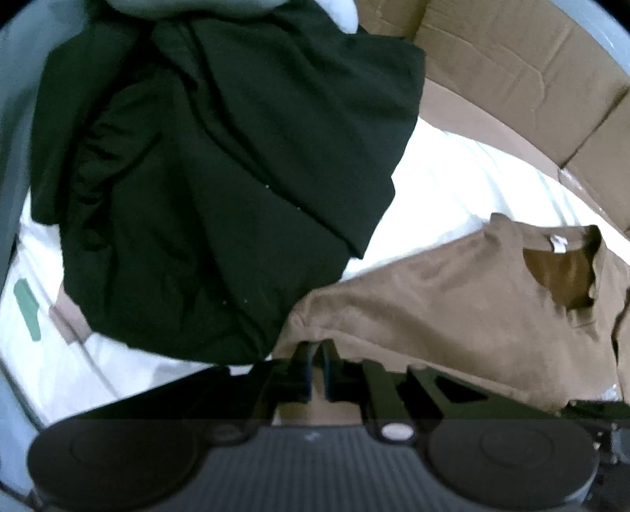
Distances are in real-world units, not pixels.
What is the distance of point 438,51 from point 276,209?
36.7 centimetres

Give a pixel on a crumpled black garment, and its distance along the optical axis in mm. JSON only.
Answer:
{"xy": [221, 177], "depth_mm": 147}

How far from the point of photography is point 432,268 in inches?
7.68

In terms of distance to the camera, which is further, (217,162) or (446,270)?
(446,270)

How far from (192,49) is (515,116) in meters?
0.445

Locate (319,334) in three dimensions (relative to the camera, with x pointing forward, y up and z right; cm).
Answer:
(16.0, -3.9, 0.3)

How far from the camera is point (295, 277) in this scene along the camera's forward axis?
0.550ft

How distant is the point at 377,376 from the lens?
0.083 m

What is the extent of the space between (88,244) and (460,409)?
0.213 meters

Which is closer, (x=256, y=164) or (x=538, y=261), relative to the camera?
(x=256, y=164)

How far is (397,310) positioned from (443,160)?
6.23 inches

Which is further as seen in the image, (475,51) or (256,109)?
(475,51)

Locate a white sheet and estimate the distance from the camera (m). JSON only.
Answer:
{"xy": [441, 177], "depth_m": 0.234}

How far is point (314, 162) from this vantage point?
0.157 meters

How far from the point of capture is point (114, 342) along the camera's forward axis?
150 millimetres

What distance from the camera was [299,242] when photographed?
164 mm

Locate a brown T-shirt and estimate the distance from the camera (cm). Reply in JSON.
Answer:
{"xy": [453, 299], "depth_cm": 19.2}

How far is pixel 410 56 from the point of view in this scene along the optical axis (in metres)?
0.163

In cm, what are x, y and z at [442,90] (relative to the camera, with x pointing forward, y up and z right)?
(31.7, 23.8, 17.4)

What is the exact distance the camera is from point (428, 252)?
0.643 feet
